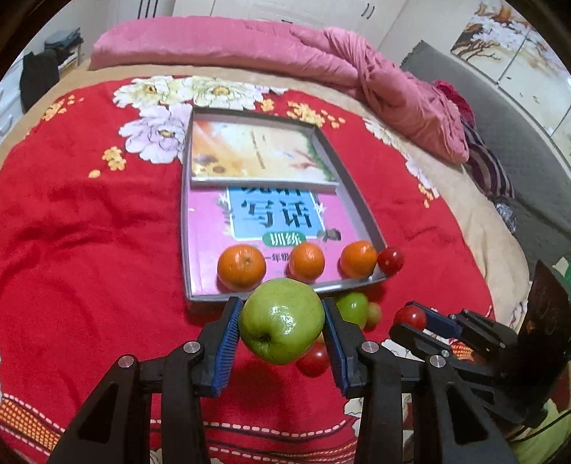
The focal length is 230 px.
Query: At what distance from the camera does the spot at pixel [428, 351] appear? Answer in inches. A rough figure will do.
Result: 5 inches.
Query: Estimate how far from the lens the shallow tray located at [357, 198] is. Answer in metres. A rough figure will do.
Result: 0.31 metres.
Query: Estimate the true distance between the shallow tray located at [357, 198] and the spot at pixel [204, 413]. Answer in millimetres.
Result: 307 millimetres.
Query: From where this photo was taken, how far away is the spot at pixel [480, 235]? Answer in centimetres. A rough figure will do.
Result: 48 centimetres.
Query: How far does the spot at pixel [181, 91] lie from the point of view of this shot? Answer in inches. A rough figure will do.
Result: 14 inches.
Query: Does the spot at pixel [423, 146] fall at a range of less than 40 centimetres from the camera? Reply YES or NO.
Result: NO.
